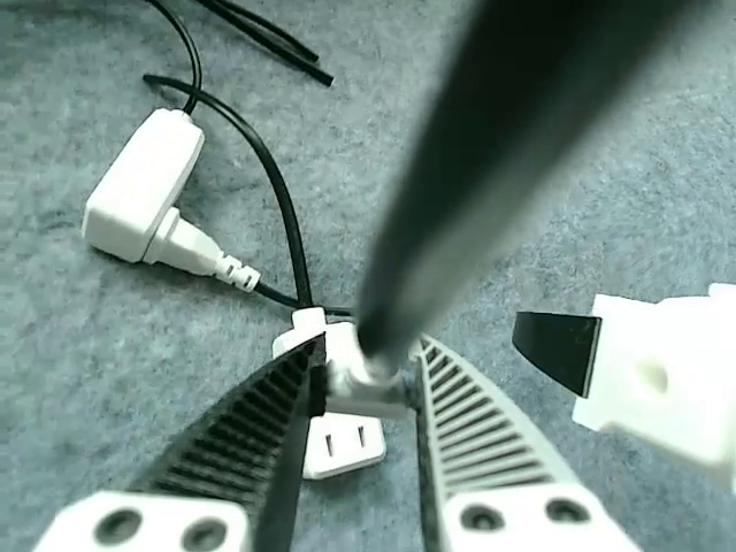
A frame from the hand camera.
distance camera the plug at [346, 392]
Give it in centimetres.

The camera is 12.6 cm from the plug at [346, 392].

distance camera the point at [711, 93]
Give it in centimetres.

The camera is 38.1 cm from the point at [711, 93].

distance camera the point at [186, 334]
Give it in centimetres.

The camera is 18.1 cm from the point at [186, 334].

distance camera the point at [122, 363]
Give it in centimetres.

The camera is 16.9 cm from the point at [122, 363].

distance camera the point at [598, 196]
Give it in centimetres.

The camera is 29.1 cm from the point at [598, 196].

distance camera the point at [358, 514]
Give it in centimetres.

The camera is 18.2 cm from the point at [358, 514].

